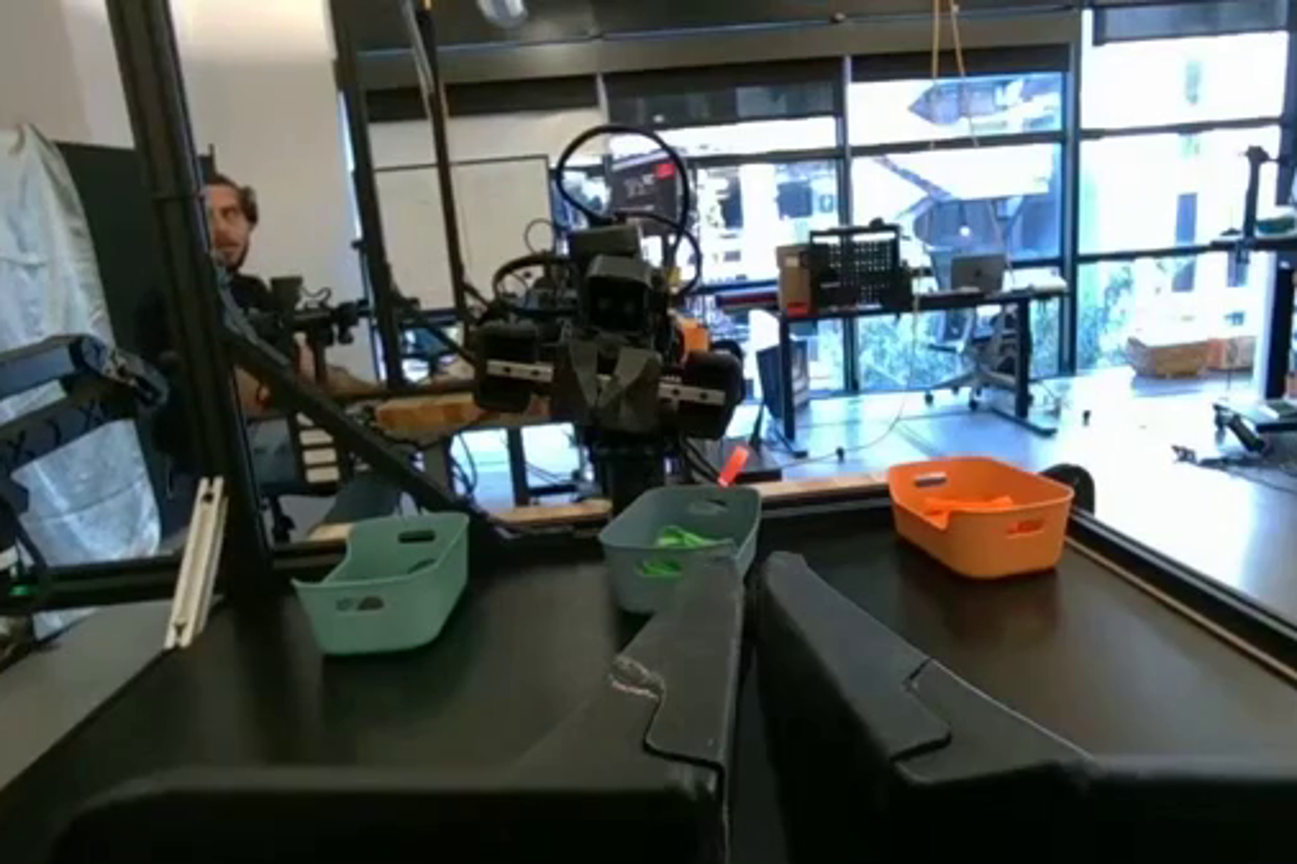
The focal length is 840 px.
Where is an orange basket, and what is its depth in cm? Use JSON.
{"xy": [983, 514], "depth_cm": 62.4}
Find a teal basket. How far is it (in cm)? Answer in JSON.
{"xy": [711, 511], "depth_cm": 73.1}
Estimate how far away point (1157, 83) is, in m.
4.571
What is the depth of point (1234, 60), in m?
4.502
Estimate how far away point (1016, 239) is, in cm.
479.8
